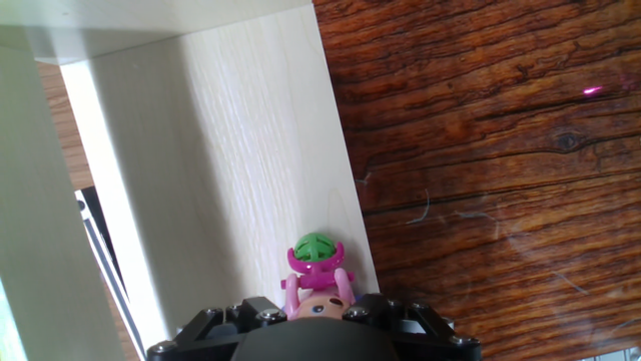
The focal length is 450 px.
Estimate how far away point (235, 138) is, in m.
0.298
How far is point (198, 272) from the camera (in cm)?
30.9
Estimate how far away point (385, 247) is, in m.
0.577
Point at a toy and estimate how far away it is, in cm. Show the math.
Location: (316, 257)
Opposite edges: (287, 277), (352, 275)
Apparent span = sqrt((352 - 287)^2 + (277 - 275)^2) = 65 px
Real span: about 3.9 cm
Distance = focal length * real span / apparent span = 450 * 3.9 / 65 = 27.0 cm
